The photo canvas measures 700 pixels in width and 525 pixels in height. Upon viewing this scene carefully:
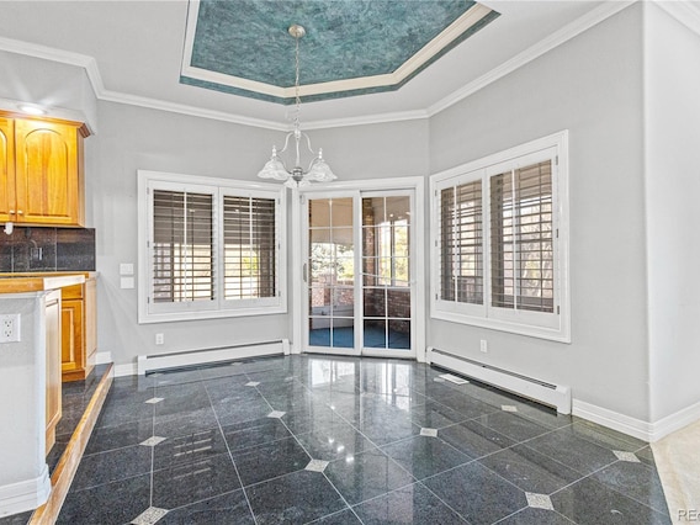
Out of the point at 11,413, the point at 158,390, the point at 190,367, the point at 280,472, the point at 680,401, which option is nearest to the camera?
the point at 11,413

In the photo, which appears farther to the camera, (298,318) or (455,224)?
(298,318)

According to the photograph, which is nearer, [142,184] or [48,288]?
[48,288]

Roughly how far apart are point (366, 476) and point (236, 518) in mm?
731

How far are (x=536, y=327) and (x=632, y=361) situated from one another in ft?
2.53

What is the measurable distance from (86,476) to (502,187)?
3815 millimetres

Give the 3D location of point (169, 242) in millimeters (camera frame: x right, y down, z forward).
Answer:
(-2061, -234, 4569)

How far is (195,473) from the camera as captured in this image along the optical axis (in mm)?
2324

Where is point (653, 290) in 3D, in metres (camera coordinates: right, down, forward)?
(2.10, 0.19, 2.65)

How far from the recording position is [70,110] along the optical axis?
144 inches

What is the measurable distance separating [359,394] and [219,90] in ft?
11.5

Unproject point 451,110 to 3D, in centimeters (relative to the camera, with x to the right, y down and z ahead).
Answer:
(116, -173, 443)

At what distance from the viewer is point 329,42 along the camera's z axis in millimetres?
3584

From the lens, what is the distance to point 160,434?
9.36 ft

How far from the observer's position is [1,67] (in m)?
3.40

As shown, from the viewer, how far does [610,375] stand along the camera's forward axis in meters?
2.84

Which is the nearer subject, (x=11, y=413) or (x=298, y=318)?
(x=11, y=413)

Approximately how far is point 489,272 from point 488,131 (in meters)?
1.43

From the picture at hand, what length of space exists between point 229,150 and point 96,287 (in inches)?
84.6

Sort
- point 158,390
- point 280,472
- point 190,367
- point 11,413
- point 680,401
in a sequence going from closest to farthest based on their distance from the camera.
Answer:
point 11,413, point 280,472, point 680,401, point 158,390, point 190,367

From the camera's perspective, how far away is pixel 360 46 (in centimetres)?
365

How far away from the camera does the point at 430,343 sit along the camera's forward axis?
4.74 meters

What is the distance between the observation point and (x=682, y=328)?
2851 millimetres
